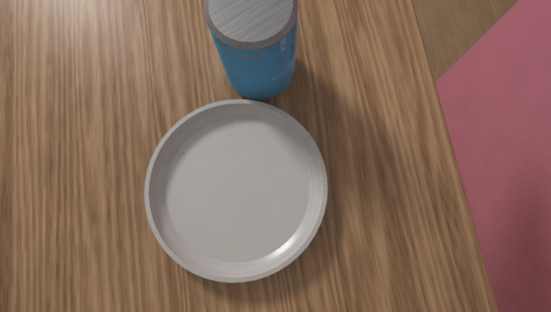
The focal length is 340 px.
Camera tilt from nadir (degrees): 13
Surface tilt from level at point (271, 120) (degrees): 35
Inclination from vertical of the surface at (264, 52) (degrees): 0
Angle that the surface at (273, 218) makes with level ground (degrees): 0
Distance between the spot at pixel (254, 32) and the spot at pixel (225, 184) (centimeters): 15
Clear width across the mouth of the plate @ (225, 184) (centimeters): 17
